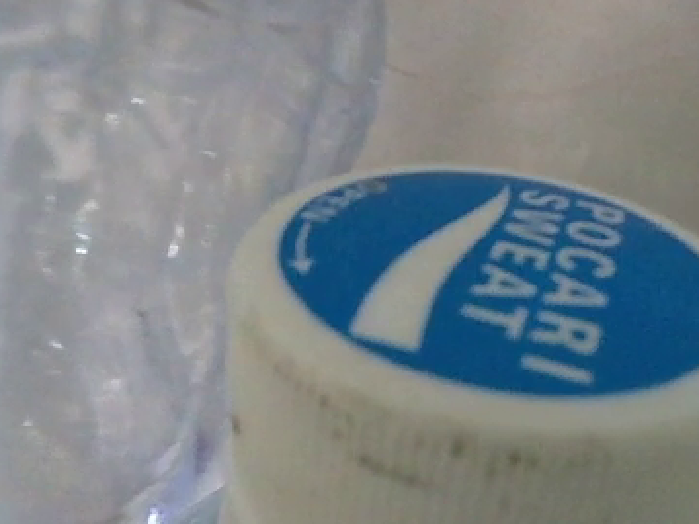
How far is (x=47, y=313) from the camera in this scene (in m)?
0.135

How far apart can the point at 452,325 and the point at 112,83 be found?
0.078 metres

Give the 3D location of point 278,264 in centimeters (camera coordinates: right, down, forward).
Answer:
(-0.6, 0.0, 6.1)

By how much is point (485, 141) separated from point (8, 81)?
75mm

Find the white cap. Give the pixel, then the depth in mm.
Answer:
[506, 376], 51 mm

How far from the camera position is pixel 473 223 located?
0.068 meters

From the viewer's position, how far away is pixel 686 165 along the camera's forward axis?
82mm

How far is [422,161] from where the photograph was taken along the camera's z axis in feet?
0.314

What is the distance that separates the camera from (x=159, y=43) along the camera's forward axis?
0.109 meters

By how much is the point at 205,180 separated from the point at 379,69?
32mm

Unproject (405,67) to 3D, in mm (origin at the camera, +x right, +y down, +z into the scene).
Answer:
(7, -23, 93)

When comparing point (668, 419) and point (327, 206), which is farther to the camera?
point (327, 206)

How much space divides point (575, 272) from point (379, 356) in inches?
0.81

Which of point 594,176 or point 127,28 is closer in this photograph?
point 594,176

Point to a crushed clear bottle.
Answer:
(18, 239)

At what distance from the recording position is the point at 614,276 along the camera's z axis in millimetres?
63

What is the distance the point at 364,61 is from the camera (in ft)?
0.312

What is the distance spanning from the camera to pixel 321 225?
0.223 feet
